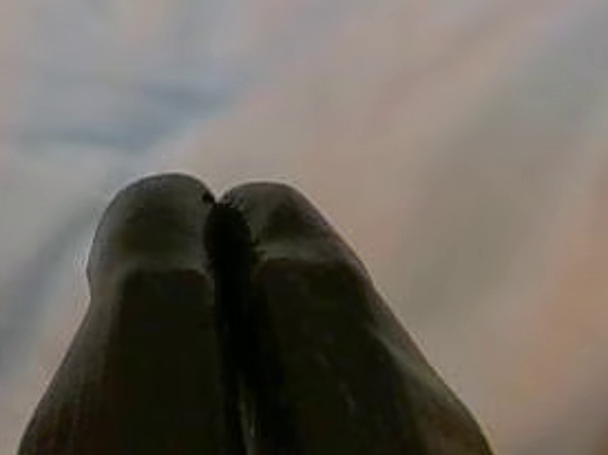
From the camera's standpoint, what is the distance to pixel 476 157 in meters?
0.153

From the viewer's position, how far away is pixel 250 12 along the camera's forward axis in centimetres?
17.5

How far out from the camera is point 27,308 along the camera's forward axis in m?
0.180

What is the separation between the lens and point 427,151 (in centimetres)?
15.5

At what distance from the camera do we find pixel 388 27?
166mm

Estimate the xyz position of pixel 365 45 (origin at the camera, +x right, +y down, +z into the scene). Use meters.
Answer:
(0.011, -0.034, 0.166)

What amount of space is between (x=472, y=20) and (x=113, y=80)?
6.9cm

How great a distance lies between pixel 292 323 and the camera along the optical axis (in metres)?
0.069

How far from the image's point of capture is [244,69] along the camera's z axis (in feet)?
0.558

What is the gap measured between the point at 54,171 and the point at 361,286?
0.373 ft

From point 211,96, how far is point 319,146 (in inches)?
0.97

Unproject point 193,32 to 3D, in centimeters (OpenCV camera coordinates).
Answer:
(-2.2, -3.9, 17.6)

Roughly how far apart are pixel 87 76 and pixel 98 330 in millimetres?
118

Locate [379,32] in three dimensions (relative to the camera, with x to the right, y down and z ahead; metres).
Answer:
(0.013, -0.036, 0.166)

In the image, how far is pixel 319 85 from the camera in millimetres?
165

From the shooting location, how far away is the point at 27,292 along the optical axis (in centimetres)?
18.0
